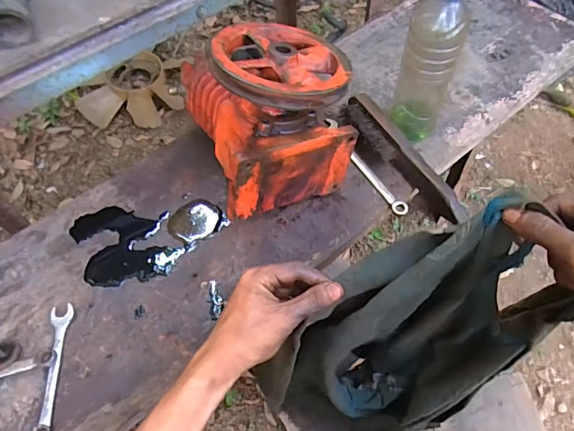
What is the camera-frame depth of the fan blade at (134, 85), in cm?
133.5
